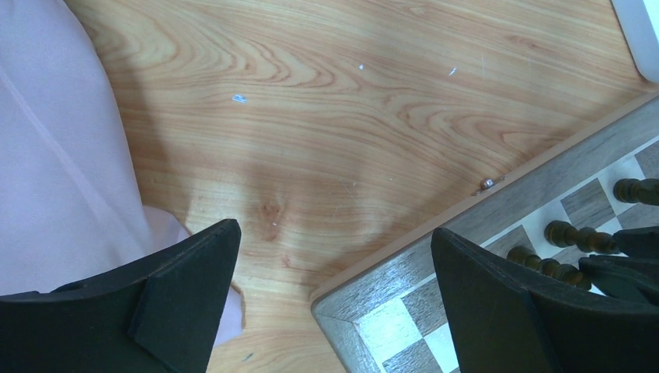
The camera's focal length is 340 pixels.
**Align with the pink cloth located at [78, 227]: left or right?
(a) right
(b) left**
(b)

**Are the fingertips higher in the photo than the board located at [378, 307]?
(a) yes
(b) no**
(a)

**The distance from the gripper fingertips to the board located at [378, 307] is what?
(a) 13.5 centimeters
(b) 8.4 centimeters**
(b)

